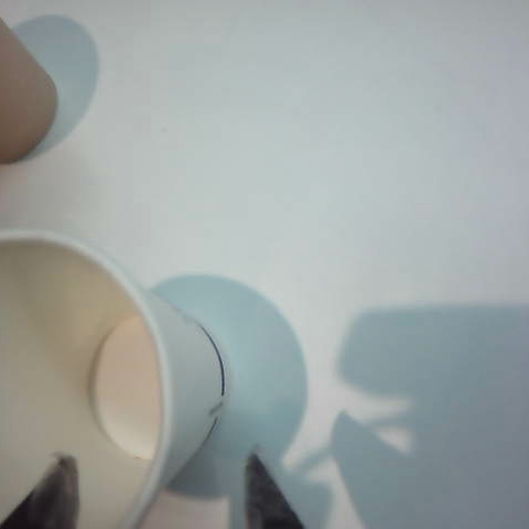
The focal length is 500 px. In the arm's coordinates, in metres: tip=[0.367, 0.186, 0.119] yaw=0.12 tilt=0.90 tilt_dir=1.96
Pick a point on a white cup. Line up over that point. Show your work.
White cup: at (29, 353)
Going straight down, the gripper lands at: (262, 444)
Offset right in the picture ≈ -0.057 m
Offset up in the picture ≈ 0.024 m
Picture right, in the arm's axes = (cos(yaw), sin(yaw)) = (cos(0.12), sin(0.12)) = (0.993, 0.120)
Picture up, in the arm's axes = (-sin(yaw), cos(yaw)) = (-0.120, 0.993)
Move = offset right × picture right + offset up × picture up = -0.057 × (0.993, 0.120) + 0.024 × (-0.120, 0.993) = (-0.059, 0.017) m
New position = tip + move = (0.367, 0.186) + (-0.059, 0.017) = (0.308, 0.203) m
Distance to move = √((-0.059)² + 0.017²) = 0.061 m
Lined up before moving (within 0.02 m)? 0.061 ≥ 0.02, so no
